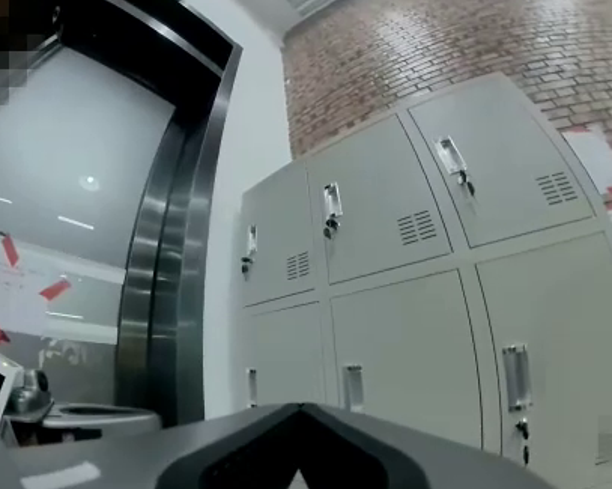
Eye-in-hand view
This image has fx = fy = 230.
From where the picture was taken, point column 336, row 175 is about 60.7 centimetres away.
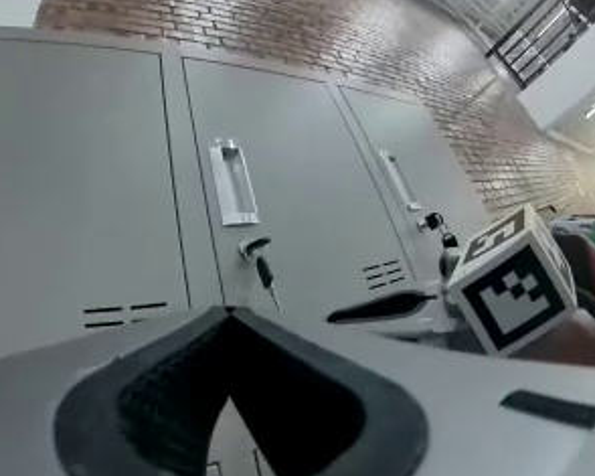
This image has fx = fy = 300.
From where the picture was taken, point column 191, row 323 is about 9.8 centimetres away.
